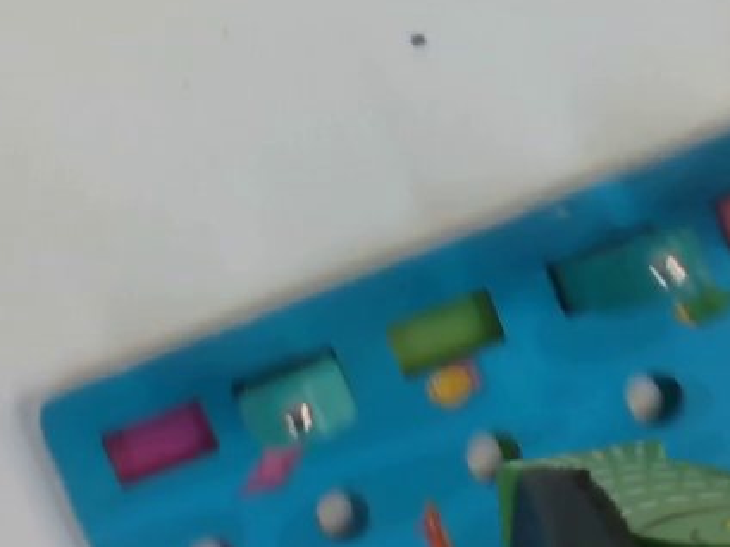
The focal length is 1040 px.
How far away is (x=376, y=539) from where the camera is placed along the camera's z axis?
9.57 inches

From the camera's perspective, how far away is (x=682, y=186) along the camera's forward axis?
0.24 m

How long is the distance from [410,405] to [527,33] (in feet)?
0.29

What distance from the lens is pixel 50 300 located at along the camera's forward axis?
9.69 inches

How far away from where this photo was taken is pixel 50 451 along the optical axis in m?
0.23

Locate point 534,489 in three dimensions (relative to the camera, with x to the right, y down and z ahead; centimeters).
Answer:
(1.8, 2.3, 11.1)

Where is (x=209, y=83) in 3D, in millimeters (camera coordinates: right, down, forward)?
(-36, -44, 243)

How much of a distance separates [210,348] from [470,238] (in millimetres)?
63

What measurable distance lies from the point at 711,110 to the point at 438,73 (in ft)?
0.20

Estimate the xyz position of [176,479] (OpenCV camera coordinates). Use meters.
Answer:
(-0.043, 0.047, 0.237)

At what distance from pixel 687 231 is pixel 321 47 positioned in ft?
0.30

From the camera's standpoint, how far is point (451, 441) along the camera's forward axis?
0.791ft

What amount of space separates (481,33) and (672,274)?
7.3cm

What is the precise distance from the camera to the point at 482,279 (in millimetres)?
236

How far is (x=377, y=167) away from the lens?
24.2 cm

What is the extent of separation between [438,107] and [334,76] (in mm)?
25

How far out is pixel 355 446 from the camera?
0.786 ft

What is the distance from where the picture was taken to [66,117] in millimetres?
245
